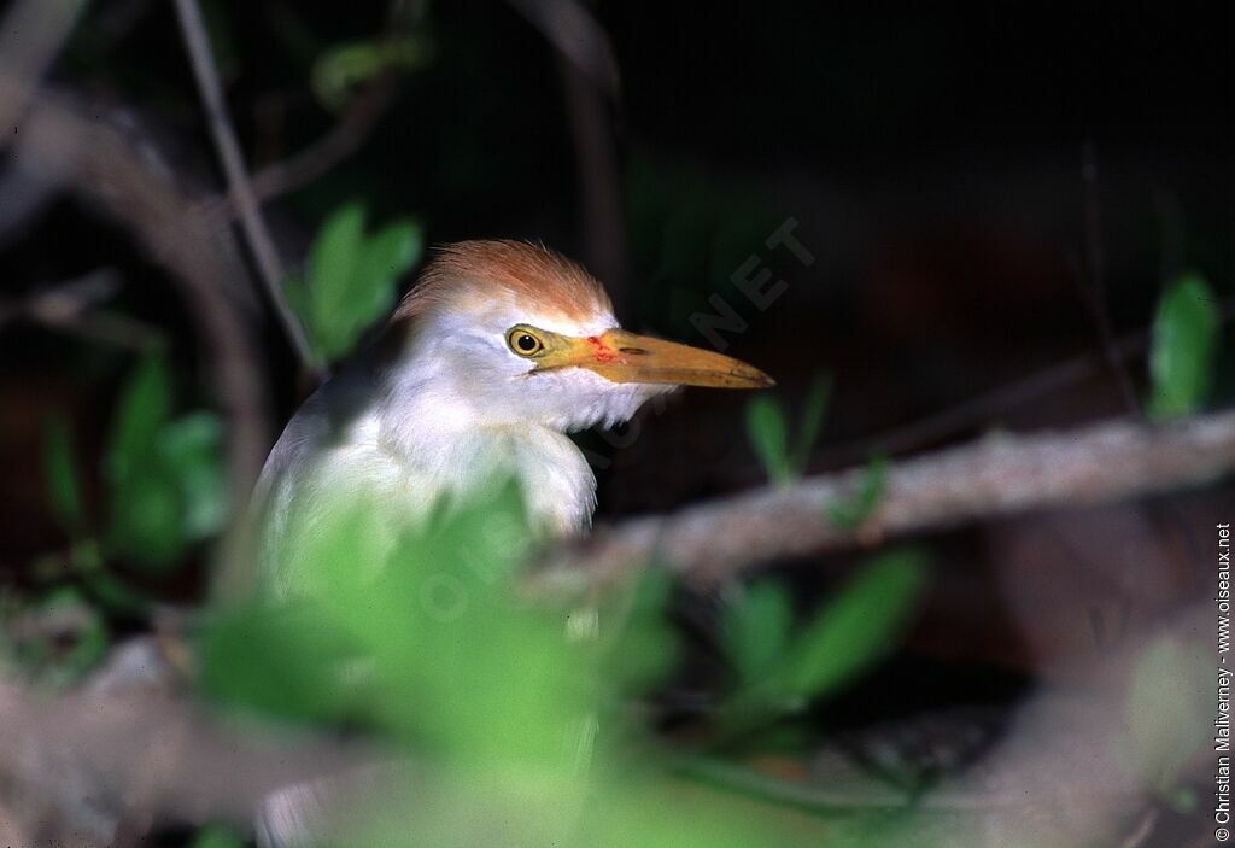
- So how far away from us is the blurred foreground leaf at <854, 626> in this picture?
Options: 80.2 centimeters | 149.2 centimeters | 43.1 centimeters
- 43.1 centimeters
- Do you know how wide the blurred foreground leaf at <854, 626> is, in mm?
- 18 millimeters
